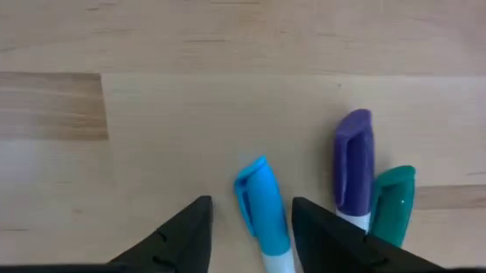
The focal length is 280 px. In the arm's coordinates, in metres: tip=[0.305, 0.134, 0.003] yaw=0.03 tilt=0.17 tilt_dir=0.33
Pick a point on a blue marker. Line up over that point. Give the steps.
Blue marker: pixel (260, 209)
Spot straight below the gripper: (253, 208)
Offset right in the image: about 0.001 m
Offset up in the image: about 0.004 m
Image right, in the arm's axes = (cos(yaw), sin(yaw)) = (cos(0.03), sin(0.03)) = (1.000, 0.030)
Image up, in the arm's axes = (-sin(yaw), cos(yaw)) = (-0.030, 1.000)
Move = offset right * image right + offset up * image up = 0.001 * (1.000, 0.030) + 0.004 * (-0.030, 1.000) = (0.001, 0.004) m
New position = tip + move = (0.305, 0.134) + (0.001, 0.004) = (0.306, 0.138) m
Distance to move = sqrt(0.001^2 + 0.004^2) = 0.004 m
Lined up already (within 0.02 m)? 0.004 < 0.02, so yes
